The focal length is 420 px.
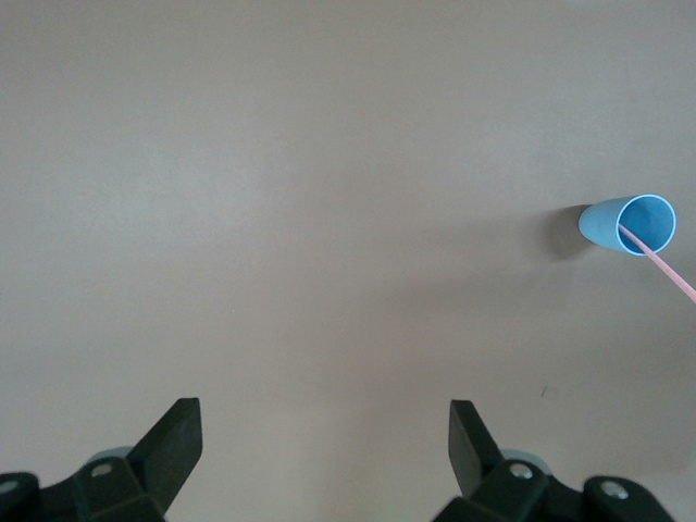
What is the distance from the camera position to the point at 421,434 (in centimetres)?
65.9

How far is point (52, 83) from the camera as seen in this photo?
565 millimetres

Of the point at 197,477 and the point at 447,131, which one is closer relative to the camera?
the point at 447,131

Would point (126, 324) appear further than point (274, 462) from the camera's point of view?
No

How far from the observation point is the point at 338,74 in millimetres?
580

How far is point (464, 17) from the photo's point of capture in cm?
57.6

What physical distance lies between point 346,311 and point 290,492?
30.6cm

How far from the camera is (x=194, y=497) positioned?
25.87 inches

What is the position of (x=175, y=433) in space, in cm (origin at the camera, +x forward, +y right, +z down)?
(13.1, -5.5, 5.2)

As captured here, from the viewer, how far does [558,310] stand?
641 millimetres

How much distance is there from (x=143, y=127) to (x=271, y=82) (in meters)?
0.188

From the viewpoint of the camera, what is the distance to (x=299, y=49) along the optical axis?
57.3 centimetres

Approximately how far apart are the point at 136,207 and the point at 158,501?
55.4 centimetres

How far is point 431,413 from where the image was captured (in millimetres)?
655

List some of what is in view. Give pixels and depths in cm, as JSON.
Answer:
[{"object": "chopstick", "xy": [668, 270], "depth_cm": 45.0}, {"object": "cup", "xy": [628, 225], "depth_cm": 58.6}]

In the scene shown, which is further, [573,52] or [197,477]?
[197,477]

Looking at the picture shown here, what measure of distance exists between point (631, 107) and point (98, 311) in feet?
2.715

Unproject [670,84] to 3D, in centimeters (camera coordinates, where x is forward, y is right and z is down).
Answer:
(60.0, 45.8, -26.0)
